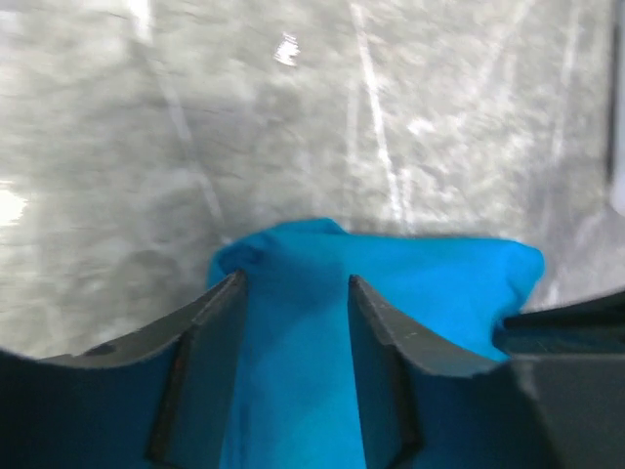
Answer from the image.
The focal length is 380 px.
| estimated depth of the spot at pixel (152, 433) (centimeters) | 6.6 |
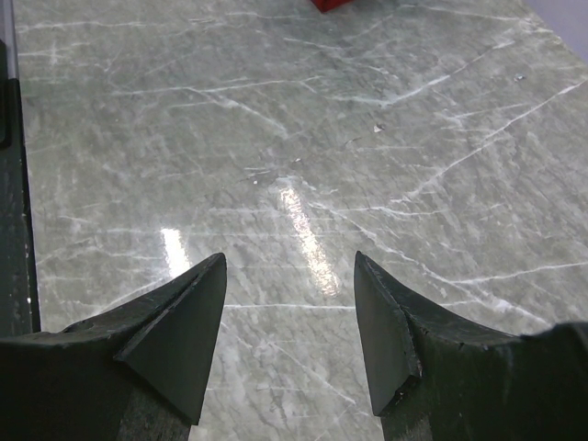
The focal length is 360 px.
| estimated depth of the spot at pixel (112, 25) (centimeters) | 53.4 |
